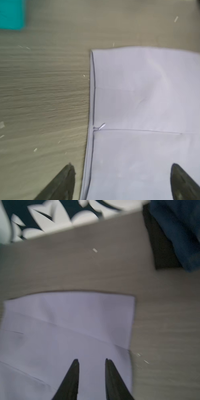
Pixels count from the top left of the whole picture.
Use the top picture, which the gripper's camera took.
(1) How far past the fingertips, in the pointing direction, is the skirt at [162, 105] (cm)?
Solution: 22.3 cm
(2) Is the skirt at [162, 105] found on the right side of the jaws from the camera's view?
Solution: yes
